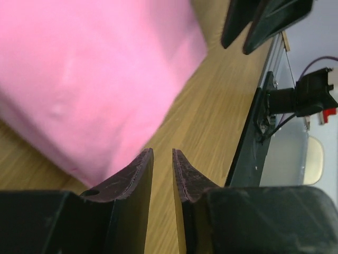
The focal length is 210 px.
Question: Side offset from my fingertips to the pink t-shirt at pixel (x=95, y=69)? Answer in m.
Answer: left: 0.062

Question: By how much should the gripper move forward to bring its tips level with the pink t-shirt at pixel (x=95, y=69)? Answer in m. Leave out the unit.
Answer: 0.078

